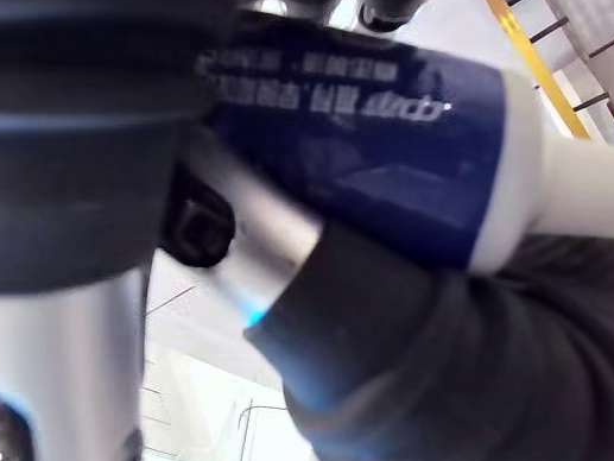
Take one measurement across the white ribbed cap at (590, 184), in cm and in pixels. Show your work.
True span ≈ 2.0 cm
Endpoints: (587, 235), (593, 143)
Span in pixels = √((593 - 587)² + (235 - 143)²) = 92 px
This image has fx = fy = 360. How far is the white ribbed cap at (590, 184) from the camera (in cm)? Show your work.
Distance = focal length × true span / span in pixels = 360 × 2.0 / 92 = 7.8 cm
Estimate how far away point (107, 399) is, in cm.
6.4
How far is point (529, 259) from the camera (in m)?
0.075
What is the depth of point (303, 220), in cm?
6.6
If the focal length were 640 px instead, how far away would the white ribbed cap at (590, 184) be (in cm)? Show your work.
Distance = focal length × true span / span in pixels = 640 × 2.0 / 92 = 13.9 cm
